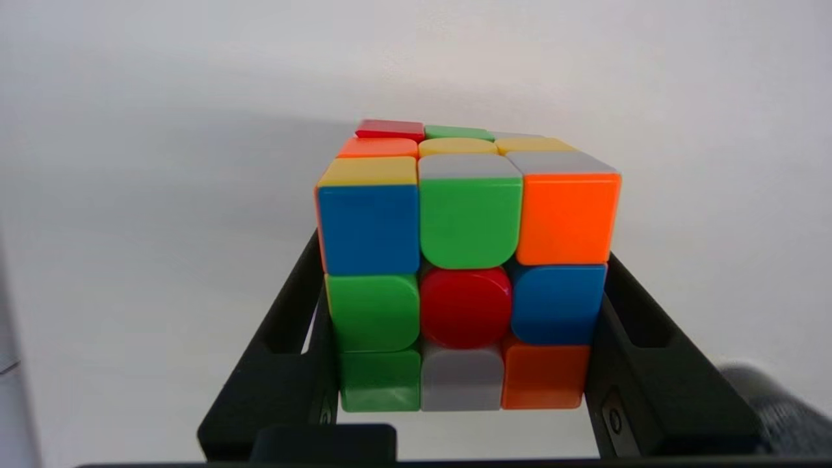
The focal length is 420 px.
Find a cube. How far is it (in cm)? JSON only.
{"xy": [570, 182], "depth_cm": 8.1}
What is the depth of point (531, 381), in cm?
10.0
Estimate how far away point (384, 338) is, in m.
0.094
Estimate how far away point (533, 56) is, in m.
0.185
